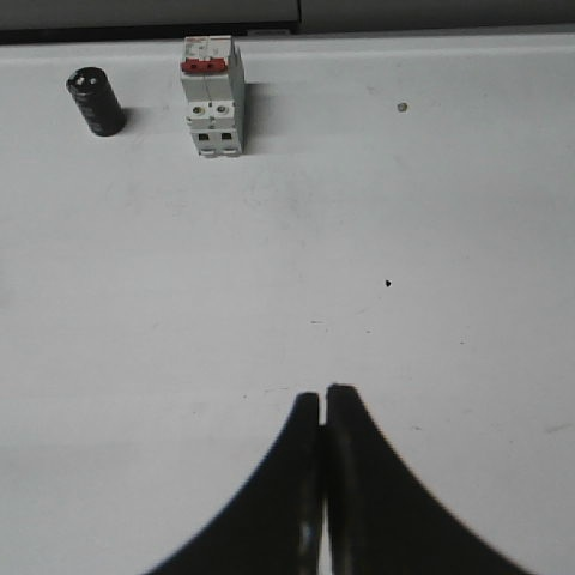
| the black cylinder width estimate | 2.9cm |
